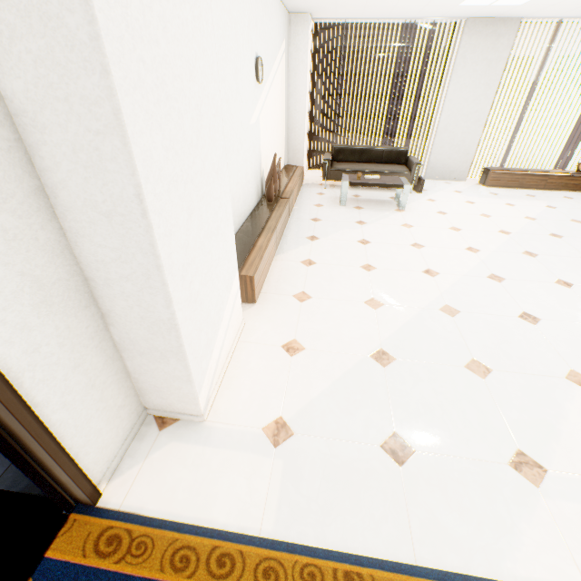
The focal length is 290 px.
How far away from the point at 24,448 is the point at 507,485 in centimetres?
243

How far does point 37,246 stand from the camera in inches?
43.9

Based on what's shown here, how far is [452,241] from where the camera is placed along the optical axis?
4.30 m

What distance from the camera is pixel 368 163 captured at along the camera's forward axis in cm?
657

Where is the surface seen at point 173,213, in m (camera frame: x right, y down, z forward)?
(-0.53, -0.35, 1.32)

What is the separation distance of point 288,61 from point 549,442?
7.21m

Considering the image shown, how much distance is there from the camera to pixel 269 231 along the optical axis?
12.0 ft

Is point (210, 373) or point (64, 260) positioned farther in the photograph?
point (210, 373)

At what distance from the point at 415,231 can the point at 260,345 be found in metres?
3.35

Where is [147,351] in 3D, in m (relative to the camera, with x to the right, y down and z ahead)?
(-0.79, 0.34, 1.60)

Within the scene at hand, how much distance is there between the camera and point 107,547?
4.54 feet

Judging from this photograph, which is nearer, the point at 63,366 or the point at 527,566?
the point at 63,366

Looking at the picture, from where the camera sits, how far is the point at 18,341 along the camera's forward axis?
1.08m

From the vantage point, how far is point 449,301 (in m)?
3.07

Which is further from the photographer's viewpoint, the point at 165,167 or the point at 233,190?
the point at 233,190

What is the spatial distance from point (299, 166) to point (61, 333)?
6346 millimetres

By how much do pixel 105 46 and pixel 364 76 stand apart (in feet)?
210

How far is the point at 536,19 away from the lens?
18.1ft

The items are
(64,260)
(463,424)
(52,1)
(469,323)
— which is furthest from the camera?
(469,323)

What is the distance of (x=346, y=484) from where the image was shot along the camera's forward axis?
5.36 feet

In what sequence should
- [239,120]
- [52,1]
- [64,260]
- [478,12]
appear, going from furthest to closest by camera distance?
[478,12] > [239,120] > [64,260] > [52,1]

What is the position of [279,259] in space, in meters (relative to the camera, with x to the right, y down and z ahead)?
(-0.15, -0.41, 3.77)

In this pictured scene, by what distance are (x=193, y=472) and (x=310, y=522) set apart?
0.70 metres
